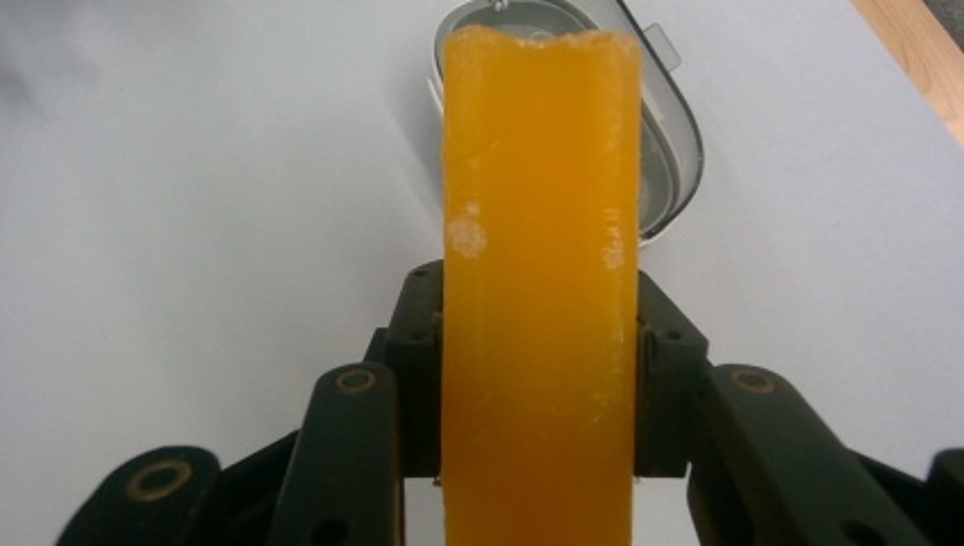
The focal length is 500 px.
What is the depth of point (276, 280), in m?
0.235
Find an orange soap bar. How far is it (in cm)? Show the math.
Location: (539, 146)
Opposite edges: (445, 286), (636, 287)
Span in the image = sqrt((636 - 445)^2 + (287 - 286)^2) = 191 px
True span: about 3.0 cm
Depth = focal length * true span / span in the image = 500 * 3.0 / 191 = 7.9 cm
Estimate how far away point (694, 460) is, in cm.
7.5
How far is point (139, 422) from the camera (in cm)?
22.3
